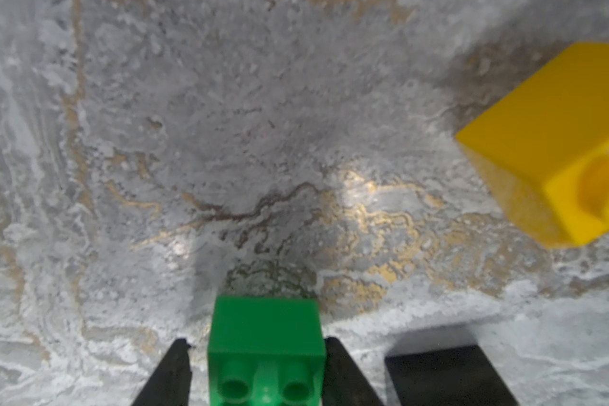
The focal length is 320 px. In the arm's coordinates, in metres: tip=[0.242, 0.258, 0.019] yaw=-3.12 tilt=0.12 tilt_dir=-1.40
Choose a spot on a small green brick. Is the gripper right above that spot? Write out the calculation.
Small green brick: pixel (267, 370)
Where the gripper would land: (260, 358)
Gap right in the image ~ 0.002 m
Gap up in the image ~ 0.007 m, ignoring height (the point only appears below the landing spot because of the viewpoint)
Image right, in the arm's axes = (cos(yaw), sin(yaw)) = (cos(-3.12), sin(-3.12)) = (-1.000, -0.022)
Image up, in the arm's axes = (-sin(yaw), cos(yaw)) = (0.022, -1.000)
Move = gap right * image right + gap up * image up = 0.002 * (-1.000, -0.022) + 0.007 * (0.022, -1.000) = (-0.002, -0.007) m
Target = tip + move = (0.242, 0.258) + (-0.002, -0.007) = (0.240, 0.251) m
Length of the move = sqrt((-0.002)**2 + (-0.007)**2) = 0.007 m
Lined up (within 0.02 m)? 0.007 < 0.02, so yes
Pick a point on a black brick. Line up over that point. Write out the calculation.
Black brick: pixel (453, 391)
Where the gripper would land: (260, 358)
Gap right in the image ~ 0.059 m
Gap up in the image ~ -0.010 m
Image right, in the arm's axes = (cos(yaw), sin(yaw)) = (cos(-3.12), sin(-3.12)) = (-1.000, -0.022)
Image up, in the arm's axes = (-sin(yaw), cos(yaw)) = (0.022, -1.000)
Move = gap right * image right + gap up * image up = 0.059 * (-1.000, -0.022) + (-0.010) * (0.022, -1.000) = (-0.059, 0.009) m
Target = tip + move = (0.242, 0.258) + (-0.059, 0.009) = (0.183, 0.267) m
Length of the move = sqrt((-0.059)**2 + 0.009**2) = 0.060 m
Lined up before the move (within 0.02 m)? 0.060 >= 0.02, so no
